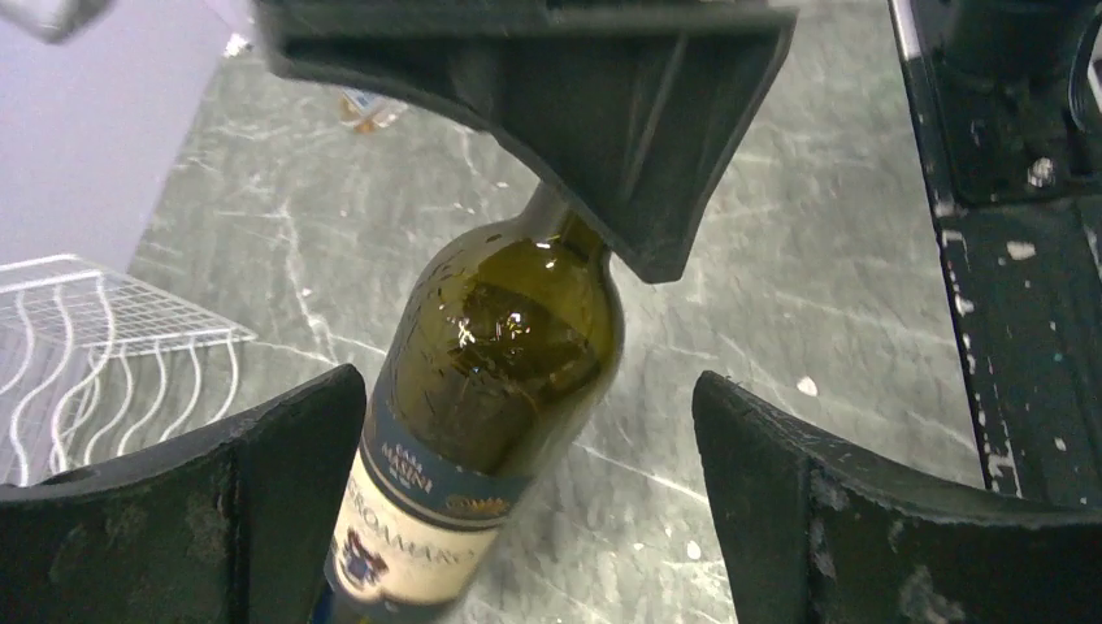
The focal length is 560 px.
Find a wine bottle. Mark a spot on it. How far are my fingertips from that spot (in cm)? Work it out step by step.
Where the fingertips would meet: at (526, 381), depth ≈ 14.9 cm
Wine bottle: at (503, 356), depth ≈ 16.0 cm
Ahead = object depth - fingertip depth = 16.0 - 14.9 = 1.1 cm
Right of the fingertips ≈ -0.7 cm
Down from the fingertips ≈ -0.6 cm
Straight-line distance = √(ahead² + right² + down²) = √(1.1² + (-0.7)² + (-0.6)²) = 1.4 cm
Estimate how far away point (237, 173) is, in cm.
57.5
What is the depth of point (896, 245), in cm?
31.6
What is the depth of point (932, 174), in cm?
32.3
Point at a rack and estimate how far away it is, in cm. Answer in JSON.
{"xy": [82, 298], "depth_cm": 38.7}
